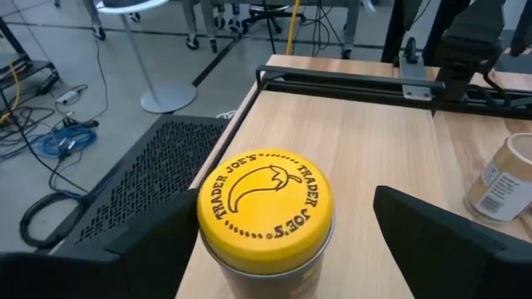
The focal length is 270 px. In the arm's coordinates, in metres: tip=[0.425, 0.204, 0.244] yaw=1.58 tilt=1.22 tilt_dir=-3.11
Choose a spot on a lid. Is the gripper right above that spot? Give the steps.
Lid: at (264, 199)
Where the gripper would land: (293, 199)
Error right in the image ≈ -0.010 m
Error up in the image ≈ -0.014 m
Image right, in the arm's axes = (cos(yaw), sin(yaw)) = (cos(1.58), sin(1.58)) = (-0.009, 1.000)
Image up, in the arm's axes = (-sin(yaw), cos(yaw)) = (-1.000, -0.009)
Move = error right * image right + error up * image up = -0.010 * (-0.009, 1.000) + (-0.014) * (-1.000, -0.009) = (0.014, -0.010) m
Target = tip + move = (0.425, 0.204) + (0.014, -0.010) = (0.439, 0.194) m
Length of the move = sqrt(0.014^2 + (-0.010)^2) = 0.017 m
Lined up (within 0.02 m)? 0.017 < 0.02, so yes
